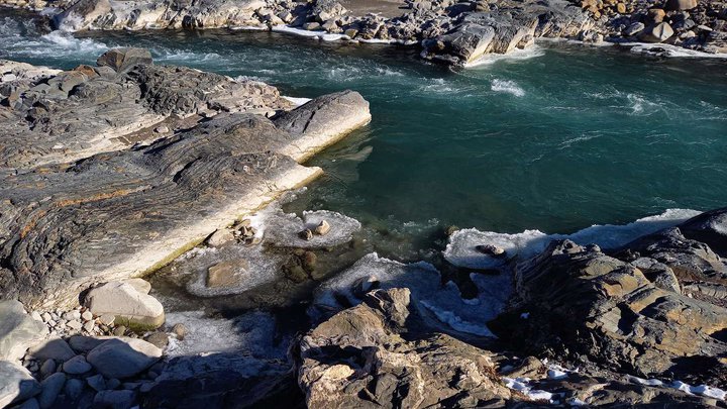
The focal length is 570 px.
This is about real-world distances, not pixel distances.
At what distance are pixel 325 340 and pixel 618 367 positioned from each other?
3931mm

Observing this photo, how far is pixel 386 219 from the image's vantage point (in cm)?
1388

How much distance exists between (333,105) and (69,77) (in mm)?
8172

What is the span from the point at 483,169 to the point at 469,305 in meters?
6.20

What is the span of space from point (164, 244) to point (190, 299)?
1.63m

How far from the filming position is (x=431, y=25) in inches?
1101

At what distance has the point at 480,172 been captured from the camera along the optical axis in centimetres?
1620

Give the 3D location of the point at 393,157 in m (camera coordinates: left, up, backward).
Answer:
(-0.90, 1.43, -17.09)

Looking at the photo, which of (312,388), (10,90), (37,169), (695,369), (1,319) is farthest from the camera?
(10,90)

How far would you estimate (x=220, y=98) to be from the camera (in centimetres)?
1838

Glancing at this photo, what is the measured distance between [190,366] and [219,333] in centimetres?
114

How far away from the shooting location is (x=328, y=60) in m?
25.1

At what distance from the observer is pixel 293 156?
16.2 meters

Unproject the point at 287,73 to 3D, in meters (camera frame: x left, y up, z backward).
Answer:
(3.13, 5.39, -23.36)

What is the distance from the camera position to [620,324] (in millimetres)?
8016

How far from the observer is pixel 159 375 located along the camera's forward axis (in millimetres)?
8875

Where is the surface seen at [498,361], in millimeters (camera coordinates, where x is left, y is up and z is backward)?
(-1827, -2121, -7703)

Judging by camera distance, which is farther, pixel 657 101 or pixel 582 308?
pixel 657 101

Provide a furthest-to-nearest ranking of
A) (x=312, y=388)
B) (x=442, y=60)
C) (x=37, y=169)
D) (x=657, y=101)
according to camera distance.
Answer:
(x=442, y=60), (x=657, y=101), (x=37, y=169), (x=312, y=388)

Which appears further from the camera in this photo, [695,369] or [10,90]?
[10,90]

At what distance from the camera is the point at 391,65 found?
24.8 m

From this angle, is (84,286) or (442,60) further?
(442,60)

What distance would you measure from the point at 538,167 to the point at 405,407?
1190cm
